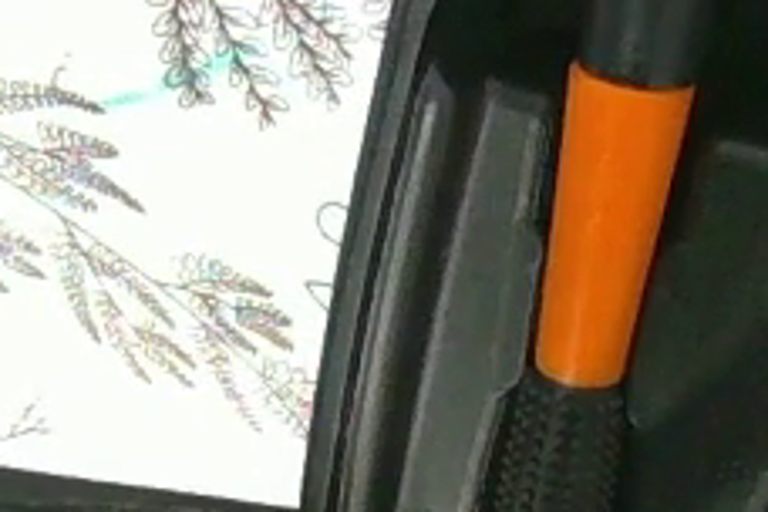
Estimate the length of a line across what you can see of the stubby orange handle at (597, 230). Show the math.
Real size ≈ 1.0 cm
Endpoints: (553, 221), (656, 242)
Size in pixels = √((656 - 553)² + (242 - 221)²) = 105 px
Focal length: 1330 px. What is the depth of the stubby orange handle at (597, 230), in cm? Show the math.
Distance from the camera = focal length · real size / size in pixels = 1330 · 1.0 / 105 = 12.7 cm
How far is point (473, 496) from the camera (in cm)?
15.0
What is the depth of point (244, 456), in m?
0.19
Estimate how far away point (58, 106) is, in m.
0.17
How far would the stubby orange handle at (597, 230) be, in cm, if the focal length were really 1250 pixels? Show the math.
Distance from the camera = focal length · real size / size in pixels = 1250 · 1.0 / 105 = 11.9 cm
